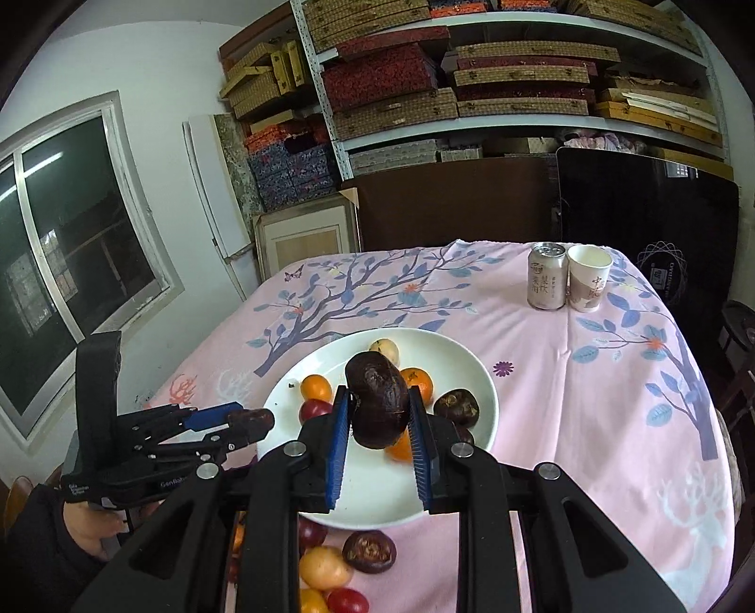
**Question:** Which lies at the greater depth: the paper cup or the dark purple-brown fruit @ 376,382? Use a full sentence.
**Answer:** Of the paper cup and the dark purple-brown fruit @ 376,382, the more distant from the viewpoint is the paper cup.

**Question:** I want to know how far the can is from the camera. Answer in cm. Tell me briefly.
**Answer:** The distance from the camera to the can is 35.4cm.

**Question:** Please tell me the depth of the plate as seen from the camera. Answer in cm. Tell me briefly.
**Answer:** The plate has a depth from the camera of 23.7cm.

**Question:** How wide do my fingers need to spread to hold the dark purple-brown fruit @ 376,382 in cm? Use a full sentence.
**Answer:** To fit around the dark purple-brown fruit @ 376,382, the fingers should spread 2.1cm.

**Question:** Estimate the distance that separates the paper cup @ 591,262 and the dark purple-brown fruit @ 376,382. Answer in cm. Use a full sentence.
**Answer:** As the crow flies, the paper cup @ 591,262 to the dark purple-brown fruit @ 376,382 is 38.7cm.

